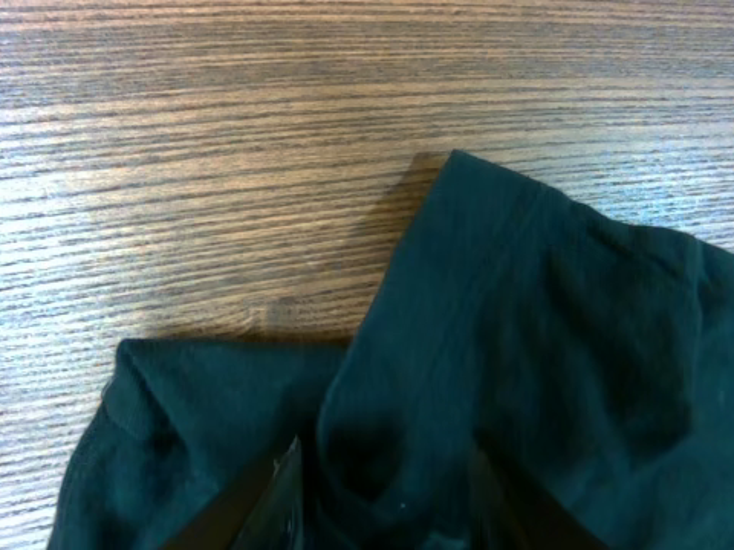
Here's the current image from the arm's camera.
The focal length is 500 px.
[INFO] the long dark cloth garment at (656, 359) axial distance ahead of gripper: 4 centimetres.
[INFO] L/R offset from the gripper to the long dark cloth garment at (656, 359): Right by 7 centimetres.
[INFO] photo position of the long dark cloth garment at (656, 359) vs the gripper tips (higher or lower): Higher.
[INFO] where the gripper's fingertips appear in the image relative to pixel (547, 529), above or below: Above.
